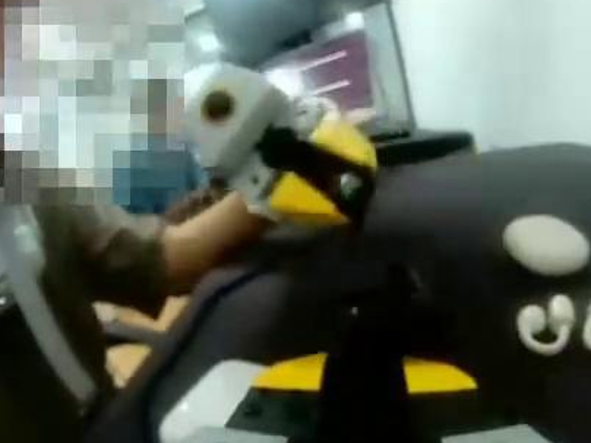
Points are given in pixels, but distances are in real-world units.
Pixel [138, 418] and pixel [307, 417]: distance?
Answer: approx 12.1cm
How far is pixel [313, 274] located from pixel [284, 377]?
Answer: Somewhere around 15.6cm.
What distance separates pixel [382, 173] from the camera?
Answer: About 61.7cm.
